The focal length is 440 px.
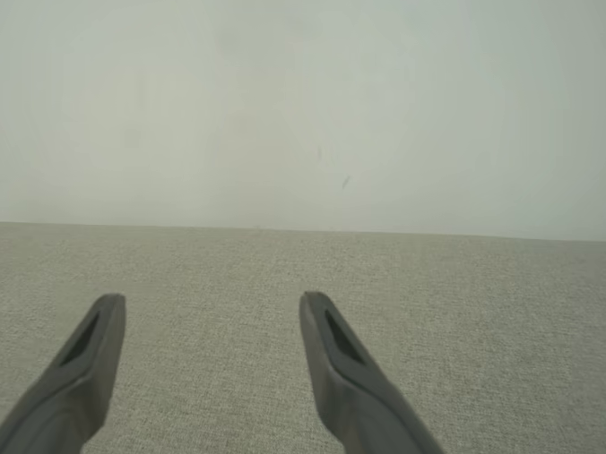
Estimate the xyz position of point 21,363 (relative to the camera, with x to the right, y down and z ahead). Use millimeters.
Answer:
(-172, 84, 240)

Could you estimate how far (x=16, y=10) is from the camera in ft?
1.719

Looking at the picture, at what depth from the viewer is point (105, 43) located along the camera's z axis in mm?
526

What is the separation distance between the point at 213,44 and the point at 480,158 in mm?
321

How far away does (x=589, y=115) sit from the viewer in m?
0.484

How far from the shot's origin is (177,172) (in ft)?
1.896

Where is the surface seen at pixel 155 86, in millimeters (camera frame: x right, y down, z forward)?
(-182, -175, 537)

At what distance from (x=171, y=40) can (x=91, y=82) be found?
127 millimetres

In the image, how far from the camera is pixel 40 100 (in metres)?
0.567

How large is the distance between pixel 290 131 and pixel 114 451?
41.6 centimetres

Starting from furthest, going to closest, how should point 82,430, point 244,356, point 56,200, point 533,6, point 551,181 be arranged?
point 56,200, point 551,181, point 533,6, point 244,356, point 82,430

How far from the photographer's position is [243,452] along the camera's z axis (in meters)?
0.193

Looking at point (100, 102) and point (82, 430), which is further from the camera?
point (100, 102)

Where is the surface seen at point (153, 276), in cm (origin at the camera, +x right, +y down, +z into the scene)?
(-11.7, 3.9, 33.4)

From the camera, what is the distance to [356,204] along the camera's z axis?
1.834ft

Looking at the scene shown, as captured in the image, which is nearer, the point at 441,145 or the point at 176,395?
the point at 176,395

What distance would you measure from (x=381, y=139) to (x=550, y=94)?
163mm

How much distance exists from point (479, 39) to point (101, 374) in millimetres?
493

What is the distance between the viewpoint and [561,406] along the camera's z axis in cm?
22.2

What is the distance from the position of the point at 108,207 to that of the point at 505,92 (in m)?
0.513

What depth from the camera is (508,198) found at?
527mm

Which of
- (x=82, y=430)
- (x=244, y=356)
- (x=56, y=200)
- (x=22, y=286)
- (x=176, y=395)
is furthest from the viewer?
(x=56, y=200)

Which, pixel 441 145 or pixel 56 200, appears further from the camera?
pixel 56 200
